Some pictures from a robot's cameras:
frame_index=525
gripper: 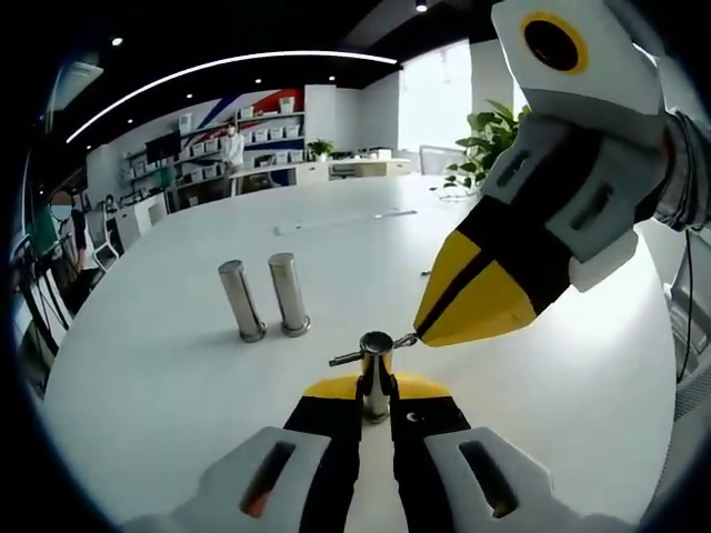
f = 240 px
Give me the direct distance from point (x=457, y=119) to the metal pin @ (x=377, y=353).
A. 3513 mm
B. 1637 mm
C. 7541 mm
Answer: A
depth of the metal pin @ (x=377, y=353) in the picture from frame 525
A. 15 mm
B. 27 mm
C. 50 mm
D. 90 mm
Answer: D
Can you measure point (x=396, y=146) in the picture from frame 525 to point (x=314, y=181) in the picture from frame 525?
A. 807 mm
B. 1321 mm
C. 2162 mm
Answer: C
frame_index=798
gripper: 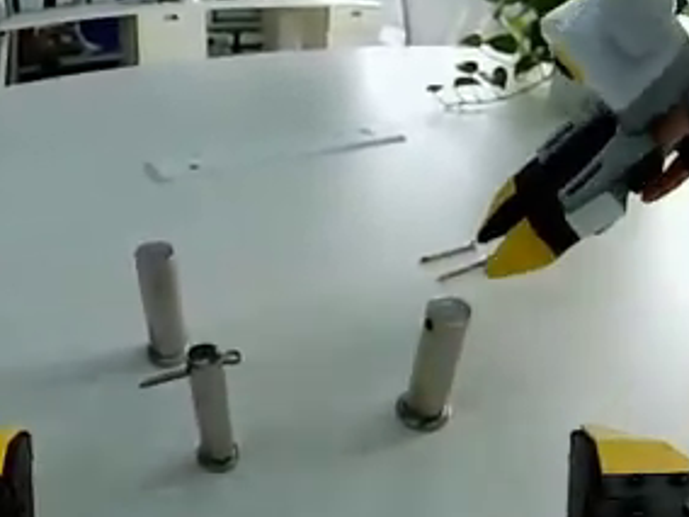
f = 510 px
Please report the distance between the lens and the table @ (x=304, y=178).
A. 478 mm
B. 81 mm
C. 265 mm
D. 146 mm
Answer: A
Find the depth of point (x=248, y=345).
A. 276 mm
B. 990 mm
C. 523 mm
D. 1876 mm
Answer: A
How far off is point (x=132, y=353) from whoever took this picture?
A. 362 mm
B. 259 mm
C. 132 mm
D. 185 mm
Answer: B
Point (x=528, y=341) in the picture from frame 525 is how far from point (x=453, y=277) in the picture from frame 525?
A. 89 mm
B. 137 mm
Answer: B
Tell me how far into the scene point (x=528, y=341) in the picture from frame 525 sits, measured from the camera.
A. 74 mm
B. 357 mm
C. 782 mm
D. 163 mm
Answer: D
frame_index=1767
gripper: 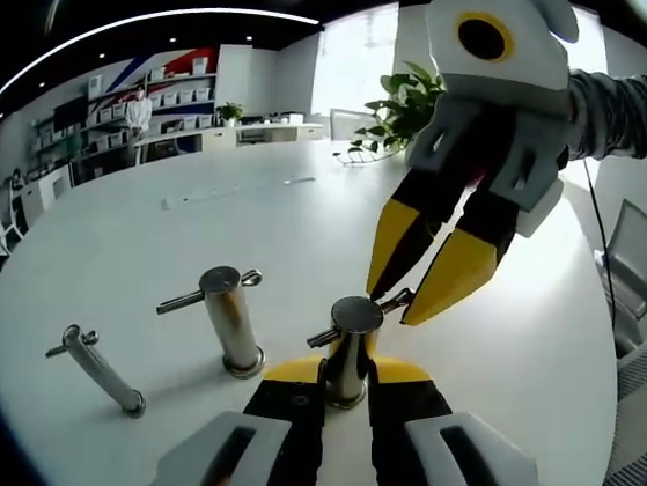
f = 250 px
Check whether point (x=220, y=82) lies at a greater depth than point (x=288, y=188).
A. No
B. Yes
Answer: B
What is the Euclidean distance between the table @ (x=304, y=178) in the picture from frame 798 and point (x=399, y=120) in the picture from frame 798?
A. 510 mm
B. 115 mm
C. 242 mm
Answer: C
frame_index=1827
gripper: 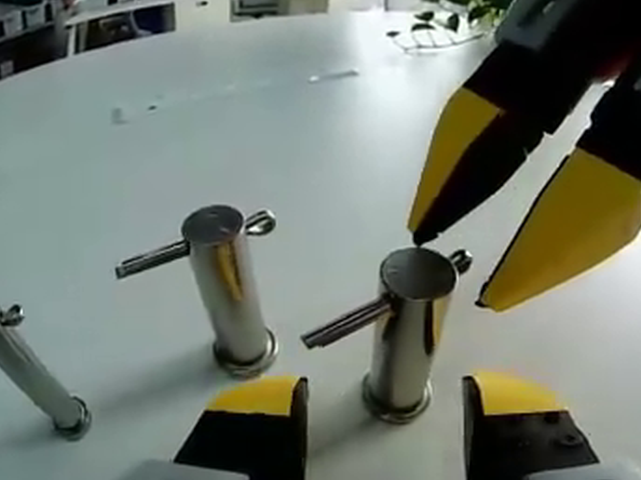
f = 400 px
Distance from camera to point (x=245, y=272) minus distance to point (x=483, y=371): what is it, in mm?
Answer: -23 mm
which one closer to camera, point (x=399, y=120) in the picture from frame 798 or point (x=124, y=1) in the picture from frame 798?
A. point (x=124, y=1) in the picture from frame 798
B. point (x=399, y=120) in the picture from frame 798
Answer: B
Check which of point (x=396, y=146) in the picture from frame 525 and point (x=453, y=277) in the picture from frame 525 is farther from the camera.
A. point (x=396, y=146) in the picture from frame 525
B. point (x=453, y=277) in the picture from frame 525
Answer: A
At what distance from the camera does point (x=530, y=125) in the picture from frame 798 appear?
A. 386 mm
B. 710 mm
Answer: B
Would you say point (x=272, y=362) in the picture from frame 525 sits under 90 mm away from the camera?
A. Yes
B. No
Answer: B
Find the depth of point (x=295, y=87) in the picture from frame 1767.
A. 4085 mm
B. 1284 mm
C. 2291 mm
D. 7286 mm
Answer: A
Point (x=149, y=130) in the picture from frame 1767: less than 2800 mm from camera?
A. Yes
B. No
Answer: B
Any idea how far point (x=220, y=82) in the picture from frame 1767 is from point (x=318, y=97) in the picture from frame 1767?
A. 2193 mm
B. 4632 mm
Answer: A
